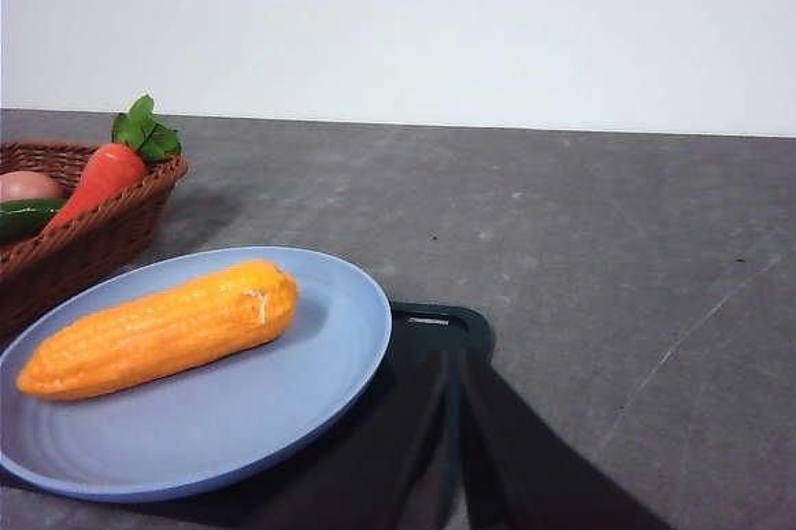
### To approach the corn at x=233, y=308 from the side facing the green pepper at x=25, y=215, do I come in from the right or left, in the camera view?
left

### From the camera's view, the green pepper at x=25, y=215 is not on which side of the corn at x=233, y=308: left or right?
right

### Would the NumPy slice img[:, img.shape[1] // 2:] include the red-orange carrot at x=114, y=167?
no

### Suppose you trimmed away the right half of the picture. Would most of the basket at x=47, y=267 remain?
yes

